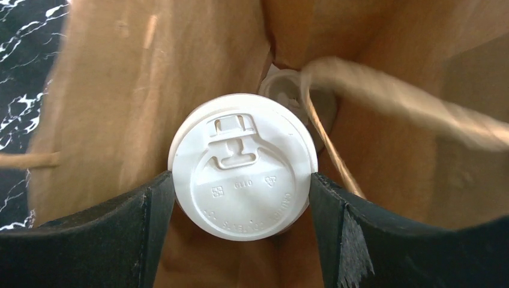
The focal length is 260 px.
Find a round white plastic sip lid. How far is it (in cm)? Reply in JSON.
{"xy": [242, 162], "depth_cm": 14.2}
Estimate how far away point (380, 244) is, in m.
0.066
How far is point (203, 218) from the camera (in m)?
0.148
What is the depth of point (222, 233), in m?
0.152
